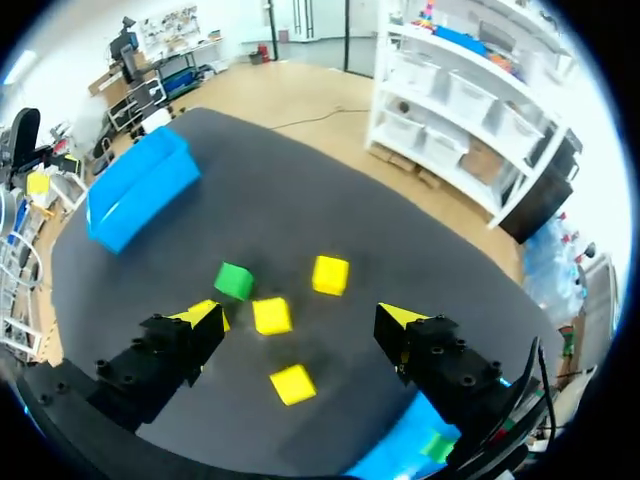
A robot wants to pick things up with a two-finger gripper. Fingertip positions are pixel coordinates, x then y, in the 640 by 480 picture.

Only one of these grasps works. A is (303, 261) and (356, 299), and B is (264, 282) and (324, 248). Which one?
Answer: A

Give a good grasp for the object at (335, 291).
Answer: [[305, 274], [354, 283]]

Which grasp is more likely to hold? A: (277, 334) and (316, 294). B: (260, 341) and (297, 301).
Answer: B

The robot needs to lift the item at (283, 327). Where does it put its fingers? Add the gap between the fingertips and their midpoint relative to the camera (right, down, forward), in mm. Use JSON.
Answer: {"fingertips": [[250, 321], [300, 315]], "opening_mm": 54, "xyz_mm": [-34, 90, 208]}

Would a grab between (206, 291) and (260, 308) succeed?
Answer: No

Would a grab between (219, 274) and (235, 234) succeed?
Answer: No

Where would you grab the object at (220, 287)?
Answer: [[231, 308], [247, 263]]

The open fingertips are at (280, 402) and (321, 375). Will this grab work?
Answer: Yes

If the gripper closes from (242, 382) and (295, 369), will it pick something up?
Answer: No

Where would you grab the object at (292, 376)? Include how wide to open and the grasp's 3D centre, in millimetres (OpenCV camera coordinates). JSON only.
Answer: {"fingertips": [[271, 390], [320, 371]], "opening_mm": 54, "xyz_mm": [-12, 148, 172]}

